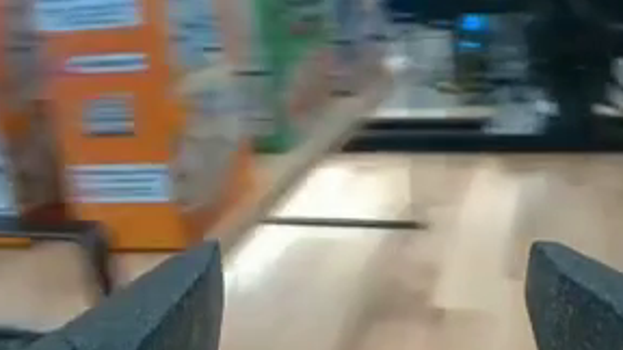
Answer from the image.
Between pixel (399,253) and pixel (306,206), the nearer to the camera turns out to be pixel (399,253).
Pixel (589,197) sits 61.2 cm from the camera.
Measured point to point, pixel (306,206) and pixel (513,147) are 24.3 cm apart.
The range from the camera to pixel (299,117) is 36.3 cm.
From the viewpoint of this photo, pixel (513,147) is 74.9 cm away.
